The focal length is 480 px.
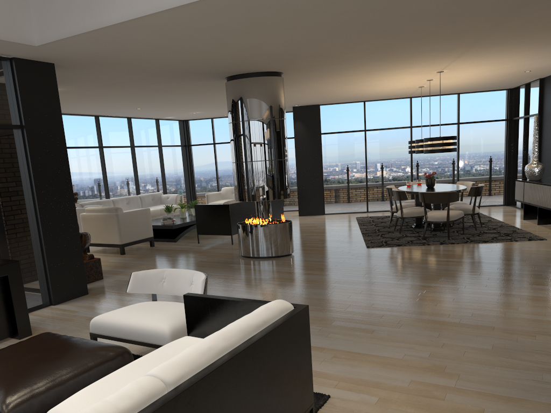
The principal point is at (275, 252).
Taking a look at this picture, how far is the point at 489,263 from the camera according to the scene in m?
6.13

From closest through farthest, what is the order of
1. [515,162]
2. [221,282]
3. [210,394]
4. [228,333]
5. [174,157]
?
[210,394], [228,333], [221,282], [515,162], [174,157]

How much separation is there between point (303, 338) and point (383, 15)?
11.1 feet

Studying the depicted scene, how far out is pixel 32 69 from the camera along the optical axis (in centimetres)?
518

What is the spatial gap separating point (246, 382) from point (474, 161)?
1110 cm

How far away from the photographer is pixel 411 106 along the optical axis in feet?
37.5

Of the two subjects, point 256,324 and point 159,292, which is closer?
point 256,324

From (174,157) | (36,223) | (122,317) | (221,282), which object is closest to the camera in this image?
(122,317)

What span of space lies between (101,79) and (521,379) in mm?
6186

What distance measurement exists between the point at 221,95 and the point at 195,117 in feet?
13.6

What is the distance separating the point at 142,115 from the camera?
11551 mm

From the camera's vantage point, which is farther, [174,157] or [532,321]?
[174,157]

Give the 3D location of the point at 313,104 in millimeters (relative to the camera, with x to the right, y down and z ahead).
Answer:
(918, -3583, 11498)

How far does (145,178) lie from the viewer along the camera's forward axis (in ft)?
40.2

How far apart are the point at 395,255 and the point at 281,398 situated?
16.6 feet

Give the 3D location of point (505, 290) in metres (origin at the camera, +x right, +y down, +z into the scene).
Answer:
(2.40, 0.40, 4.95)

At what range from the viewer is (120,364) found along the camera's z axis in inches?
112

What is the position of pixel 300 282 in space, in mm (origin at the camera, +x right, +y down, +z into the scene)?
(308, 370, 5839)

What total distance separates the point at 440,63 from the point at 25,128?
18.8 ft

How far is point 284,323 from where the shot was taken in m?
2.25

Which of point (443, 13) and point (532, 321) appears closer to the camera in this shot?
point (532, 321)

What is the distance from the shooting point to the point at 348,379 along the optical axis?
324cm

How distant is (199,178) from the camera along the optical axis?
1374cm
